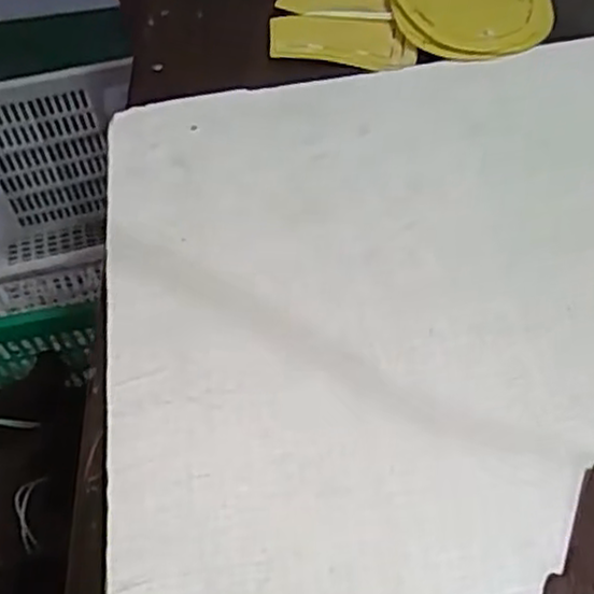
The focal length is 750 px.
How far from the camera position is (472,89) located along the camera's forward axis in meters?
0.393

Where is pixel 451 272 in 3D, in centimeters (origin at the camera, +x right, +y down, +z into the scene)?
(6.5, -1.0, 31.1)

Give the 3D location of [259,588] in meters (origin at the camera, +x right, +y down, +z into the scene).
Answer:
(-0.012, 0.092, 0.236)

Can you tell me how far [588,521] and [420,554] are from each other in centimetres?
5.7

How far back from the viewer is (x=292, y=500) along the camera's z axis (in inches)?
10.02

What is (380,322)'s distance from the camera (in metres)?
0.299

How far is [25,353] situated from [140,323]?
73.1 cm

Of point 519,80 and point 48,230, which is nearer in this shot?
point 519,80

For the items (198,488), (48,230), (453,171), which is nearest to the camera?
(198,488)

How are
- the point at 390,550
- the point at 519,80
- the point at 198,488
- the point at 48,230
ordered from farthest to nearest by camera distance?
the point at 48,230
the point at 519,80
the point at 198,488
the point at 390,550

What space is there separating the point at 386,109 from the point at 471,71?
59 mm

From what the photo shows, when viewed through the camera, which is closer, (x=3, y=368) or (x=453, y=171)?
(x=453, y=171)

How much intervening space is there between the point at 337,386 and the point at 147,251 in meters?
0.108

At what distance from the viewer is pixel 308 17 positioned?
445mm

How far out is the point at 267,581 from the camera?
23.7cm

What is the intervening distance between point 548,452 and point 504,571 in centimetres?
4.7

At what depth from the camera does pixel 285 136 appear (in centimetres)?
37.8

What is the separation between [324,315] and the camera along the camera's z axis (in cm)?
30.5

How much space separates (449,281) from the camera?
1.009 feet

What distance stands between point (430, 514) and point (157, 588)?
0.091 m

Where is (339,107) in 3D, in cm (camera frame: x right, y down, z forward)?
(2.3, -9.9, 39.3)

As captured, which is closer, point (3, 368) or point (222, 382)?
point (222, 382)

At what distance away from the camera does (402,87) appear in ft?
1.311
